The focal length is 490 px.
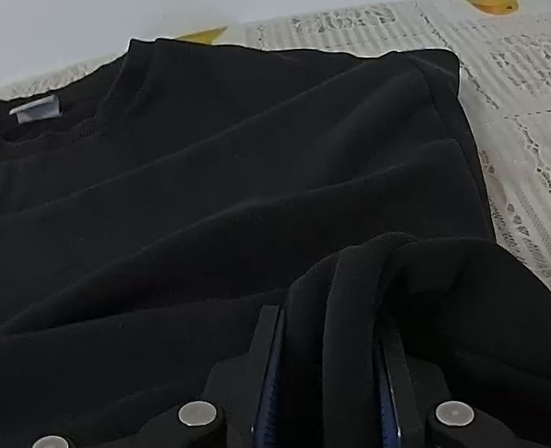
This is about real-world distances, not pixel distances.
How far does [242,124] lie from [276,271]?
0.098 metres

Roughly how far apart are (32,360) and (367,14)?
0.323 metres

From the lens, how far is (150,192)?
0.217 m

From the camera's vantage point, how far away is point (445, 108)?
0.203m

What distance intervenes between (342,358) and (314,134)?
0.134 m

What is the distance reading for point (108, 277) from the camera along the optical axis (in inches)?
6.11

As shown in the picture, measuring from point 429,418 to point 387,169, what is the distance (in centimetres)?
11.7

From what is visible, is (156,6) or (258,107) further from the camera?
(156,6)

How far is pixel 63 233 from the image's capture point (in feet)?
0.684

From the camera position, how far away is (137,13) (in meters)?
0.353

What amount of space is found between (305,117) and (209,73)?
92 millimetres

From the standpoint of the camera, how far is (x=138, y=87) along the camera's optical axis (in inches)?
11.23

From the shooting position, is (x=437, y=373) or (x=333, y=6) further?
(x=333, y=6)

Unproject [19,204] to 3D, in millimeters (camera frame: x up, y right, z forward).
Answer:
(9, -140, 239)

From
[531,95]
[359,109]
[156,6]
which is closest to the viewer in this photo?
[359,109]

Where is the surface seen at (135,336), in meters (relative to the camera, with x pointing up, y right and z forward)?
(-0.034, -0.043, 0.140)

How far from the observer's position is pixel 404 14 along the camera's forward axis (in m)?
0.336

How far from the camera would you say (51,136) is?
278 millimetres

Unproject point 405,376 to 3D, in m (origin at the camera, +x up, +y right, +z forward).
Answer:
(-0.029, 0.024, 0.086)

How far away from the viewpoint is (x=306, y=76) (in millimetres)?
261

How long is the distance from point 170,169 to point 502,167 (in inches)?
6.12

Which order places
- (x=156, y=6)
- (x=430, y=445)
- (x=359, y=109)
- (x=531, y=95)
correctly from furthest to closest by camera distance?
(x=156, y=6) > (x=531, y=95) > (x=359, y=109) > (x=430, y=445)
